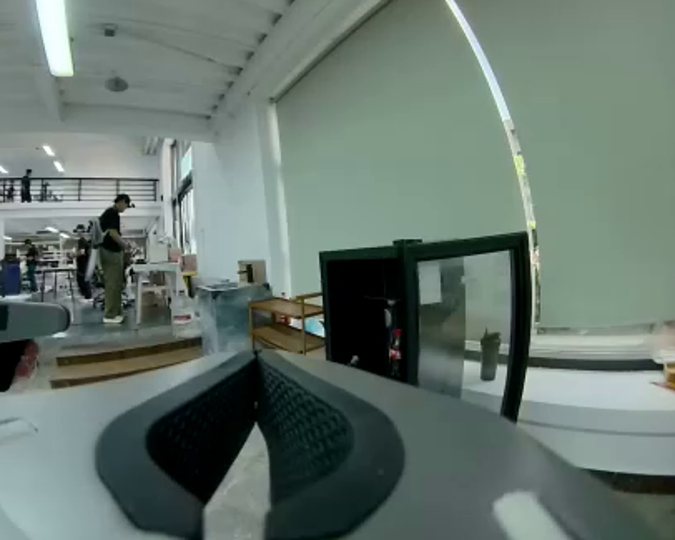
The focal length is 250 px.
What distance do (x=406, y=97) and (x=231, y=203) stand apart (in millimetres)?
2036

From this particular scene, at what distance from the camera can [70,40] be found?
543mm

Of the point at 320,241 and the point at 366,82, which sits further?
the point at 320,241

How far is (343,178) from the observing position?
1715mm

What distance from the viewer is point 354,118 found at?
1.543 m

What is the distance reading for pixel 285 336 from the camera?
182.4 cm

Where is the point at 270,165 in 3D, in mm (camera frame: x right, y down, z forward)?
(-579, -947, 2086)

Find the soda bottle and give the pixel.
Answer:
(396, 339)

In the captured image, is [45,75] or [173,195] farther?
[173,195]

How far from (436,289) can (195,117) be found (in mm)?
3254

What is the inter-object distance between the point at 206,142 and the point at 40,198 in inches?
185.79

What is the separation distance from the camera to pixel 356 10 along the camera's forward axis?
119.2cm

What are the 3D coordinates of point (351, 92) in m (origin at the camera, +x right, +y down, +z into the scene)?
(0.162, -1.199, 1.507)

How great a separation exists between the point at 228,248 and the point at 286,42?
7.175 ft

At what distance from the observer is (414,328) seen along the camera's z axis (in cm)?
65.3

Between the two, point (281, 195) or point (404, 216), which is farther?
point (281, 195)

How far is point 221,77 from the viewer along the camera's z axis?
6.150 feet

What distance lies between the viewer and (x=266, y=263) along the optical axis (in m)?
2.153
